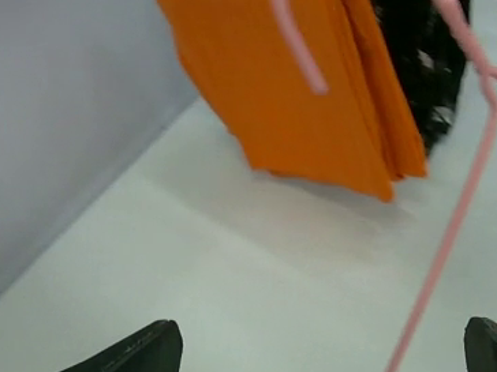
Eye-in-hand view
[request] If the end effector travels 10 centimetres straight along where it's pointed, does it stop short of the cloth at pixel (351, 138)?
A) No
B) Yes
[reply] B) Yes
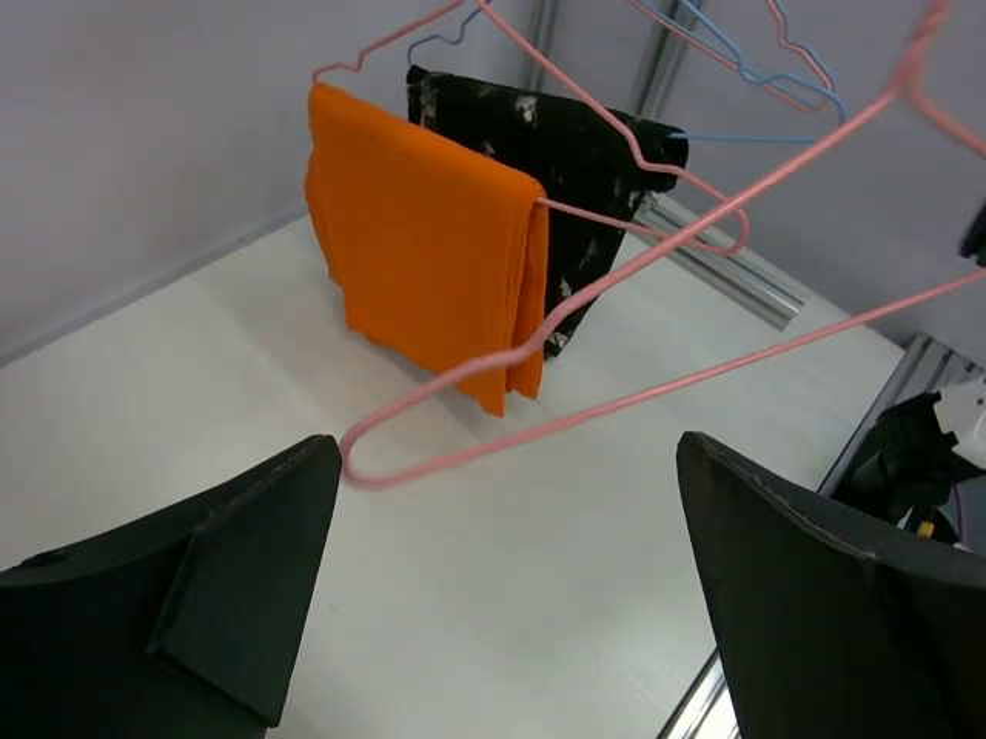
[request] If the end effector travels 20 centimetres straight along where it's pointed, does it stop short of the black garment at pixel (549, 137)?
A) Yes
B) No
[reply] A) Yes
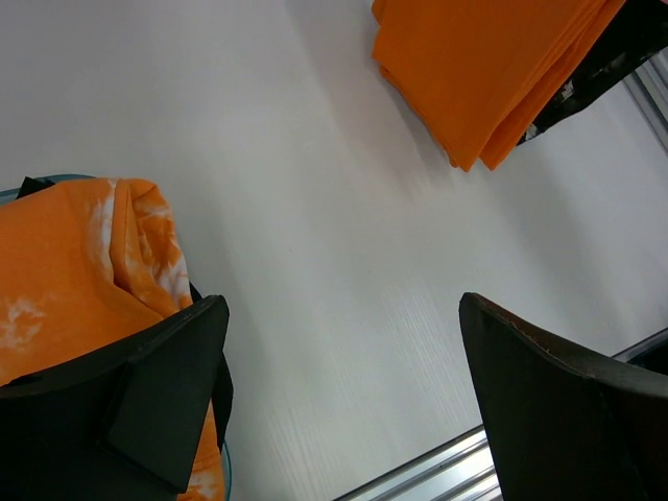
[request] If the end effector travels 5 centimetres straight along where it's pointed, does it stop short of the cloth at pixel (94, 273)?
A) Yes
B) No
[reply] A) Yes
